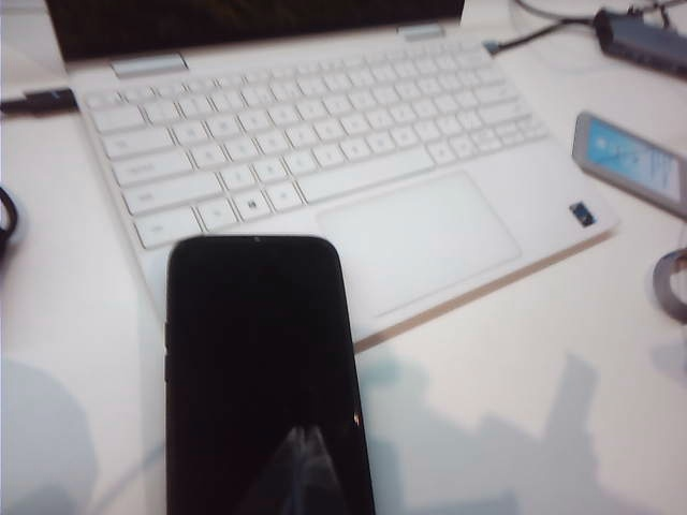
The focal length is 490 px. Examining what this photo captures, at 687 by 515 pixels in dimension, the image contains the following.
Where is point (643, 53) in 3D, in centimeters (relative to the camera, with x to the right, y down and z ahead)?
(27.3, -19.3, 45.8)

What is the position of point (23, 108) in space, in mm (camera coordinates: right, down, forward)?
(-176, -80, 261)

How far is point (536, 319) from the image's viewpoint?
288 millimetres

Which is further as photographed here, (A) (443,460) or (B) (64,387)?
(A) (443,460)

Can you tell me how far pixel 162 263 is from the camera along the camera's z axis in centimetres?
23.8

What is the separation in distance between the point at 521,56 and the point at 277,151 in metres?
0.254

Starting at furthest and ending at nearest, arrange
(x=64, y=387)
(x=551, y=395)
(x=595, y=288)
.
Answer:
1. (x=595, y=288)
2. (x=551, y=395)
3. (x=64, y=387)

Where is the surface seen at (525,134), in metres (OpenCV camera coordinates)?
(0.127, -0.091, 0.360)

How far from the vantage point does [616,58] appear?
1.514 feet

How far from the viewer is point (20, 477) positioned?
7.33 inches

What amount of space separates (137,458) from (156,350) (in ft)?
0.150

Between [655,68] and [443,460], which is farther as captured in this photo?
[655,68]

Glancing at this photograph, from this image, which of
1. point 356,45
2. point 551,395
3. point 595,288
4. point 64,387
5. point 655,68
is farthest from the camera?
point 655,68

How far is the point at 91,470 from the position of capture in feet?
0.636

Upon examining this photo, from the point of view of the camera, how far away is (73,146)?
0.857 feet

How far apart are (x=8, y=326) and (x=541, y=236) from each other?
29.4 centimetres

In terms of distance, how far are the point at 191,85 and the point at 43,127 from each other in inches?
3.28

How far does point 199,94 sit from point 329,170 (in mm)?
90

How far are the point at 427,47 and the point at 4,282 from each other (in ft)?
1.042

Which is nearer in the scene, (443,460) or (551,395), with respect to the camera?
(443,460)

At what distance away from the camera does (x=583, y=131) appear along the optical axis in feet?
1.269

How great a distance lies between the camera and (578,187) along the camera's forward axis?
348 mm

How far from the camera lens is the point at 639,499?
0.821 feet
